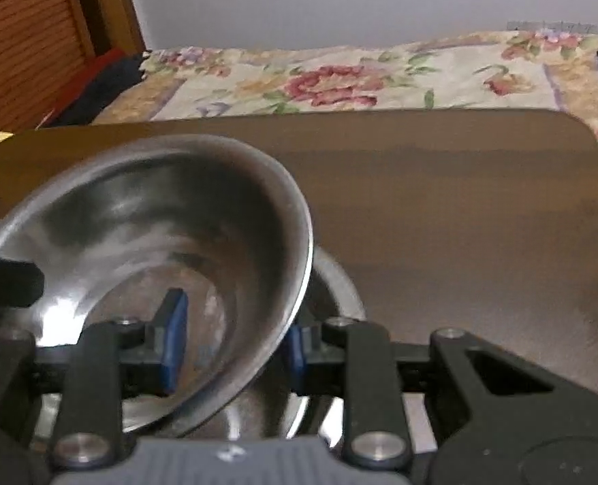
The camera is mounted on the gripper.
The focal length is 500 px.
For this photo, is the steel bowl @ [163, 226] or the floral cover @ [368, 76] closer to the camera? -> The steel bowl, by the look of it.
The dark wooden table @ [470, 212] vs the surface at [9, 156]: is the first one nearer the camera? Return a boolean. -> true
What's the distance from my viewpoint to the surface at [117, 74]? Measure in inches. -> Close to 53.5 inches.
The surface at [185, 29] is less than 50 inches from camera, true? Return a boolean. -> false
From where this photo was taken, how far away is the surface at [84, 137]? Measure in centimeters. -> Around 52.9 centimeters.
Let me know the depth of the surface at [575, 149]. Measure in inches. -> I'd say 13.7 inches.
